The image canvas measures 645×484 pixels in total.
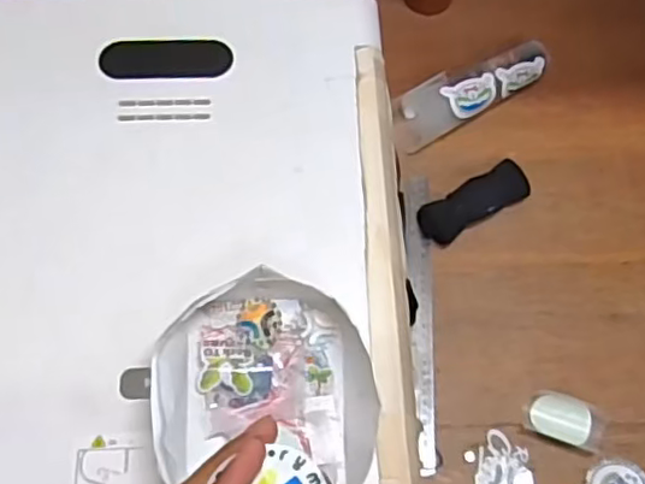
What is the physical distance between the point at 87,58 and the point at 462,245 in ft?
1.437

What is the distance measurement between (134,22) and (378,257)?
1.065ft

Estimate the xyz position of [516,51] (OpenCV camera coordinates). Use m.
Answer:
(0.227, -0.224, 0.857)

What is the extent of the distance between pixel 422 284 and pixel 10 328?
0.412 metres

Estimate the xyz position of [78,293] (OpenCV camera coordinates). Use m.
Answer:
(-0.199, 0.041, 0.593)

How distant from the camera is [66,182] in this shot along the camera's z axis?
24.69 inches

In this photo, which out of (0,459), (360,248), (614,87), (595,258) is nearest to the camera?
(0,459)

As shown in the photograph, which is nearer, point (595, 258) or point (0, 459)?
point (0, 459)

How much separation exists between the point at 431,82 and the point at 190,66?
307 millimetres

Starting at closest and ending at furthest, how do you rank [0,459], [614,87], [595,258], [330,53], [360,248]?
[0,459] → [360,248] → [330,53] → [595,258] → [614,87]

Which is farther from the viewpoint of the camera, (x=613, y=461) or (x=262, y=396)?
(x=613, y=461)

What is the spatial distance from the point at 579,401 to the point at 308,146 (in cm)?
37.4

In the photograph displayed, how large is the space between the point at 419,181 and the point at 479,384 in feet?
0.767

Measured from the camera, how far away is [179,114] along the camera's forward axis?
65.7cm

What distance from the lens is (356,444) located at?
0.552m

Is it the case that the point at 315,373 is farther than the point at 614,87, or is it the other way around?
the point at 614,87

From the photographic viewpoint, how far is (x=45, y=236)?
607mm

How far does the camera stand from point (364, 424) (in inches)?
21.87

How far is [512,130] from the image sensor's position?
0.873 metres

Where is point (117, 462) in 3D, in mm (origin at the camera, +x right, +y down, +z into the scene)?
(-152, 163, 540)

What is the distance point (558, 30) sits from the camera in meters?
0.912

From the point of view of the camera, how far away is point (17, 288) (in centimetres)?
59.0

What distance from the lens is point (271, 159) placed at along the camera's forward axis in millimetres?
642
